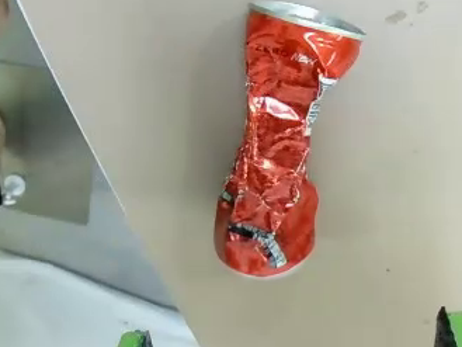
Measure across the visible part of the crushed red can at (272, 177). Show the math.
Real span ≈ 12.6 cm
Edge pixels: (251, 273), (310, 9)
Span in pixels = √((310 − 251)² + (273 − 9)²) = 271 px
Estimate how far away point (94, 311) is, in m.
1.302
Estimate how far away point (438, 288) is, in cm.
29.2
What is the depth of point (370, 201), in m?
0.270
